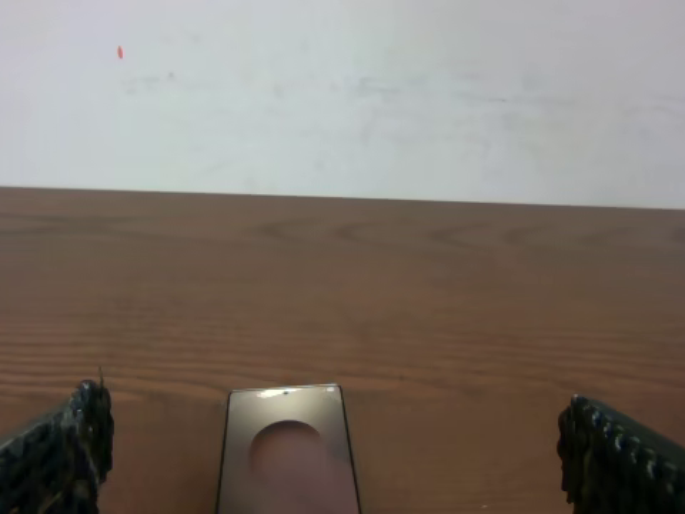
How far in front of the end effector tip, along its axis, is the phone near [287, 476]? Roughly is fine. approx. 12 centimetres
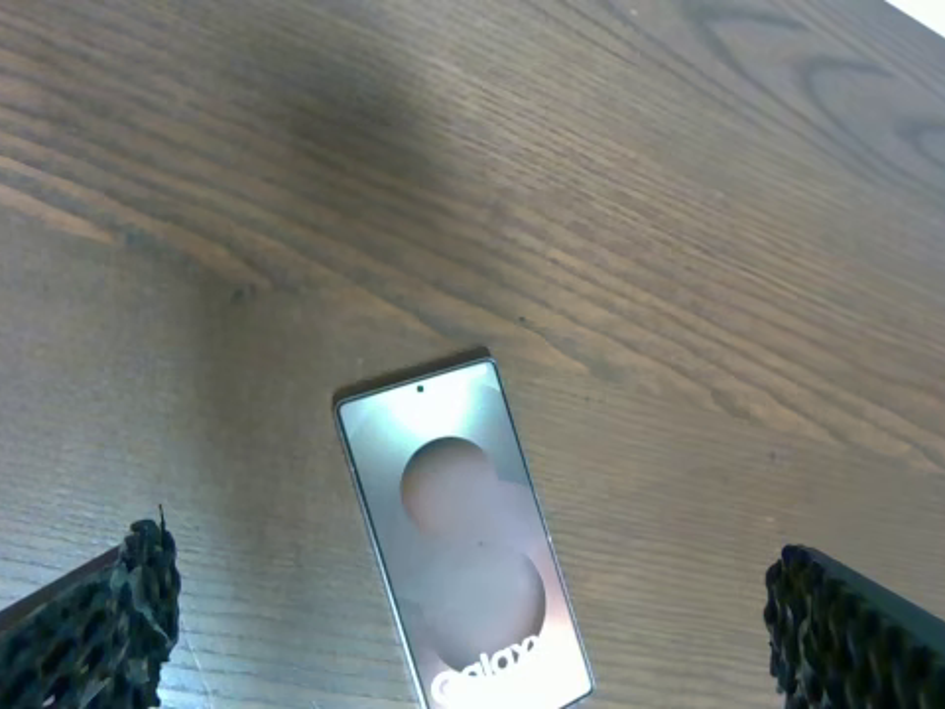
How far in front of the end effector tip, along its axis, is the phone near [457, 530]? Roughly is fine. approx. 15 centimetres
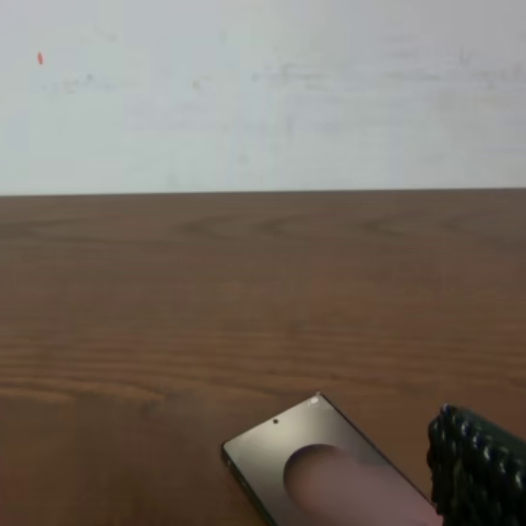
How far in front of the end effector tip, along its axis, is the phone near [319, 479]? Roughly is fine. approx. 11 centimetres
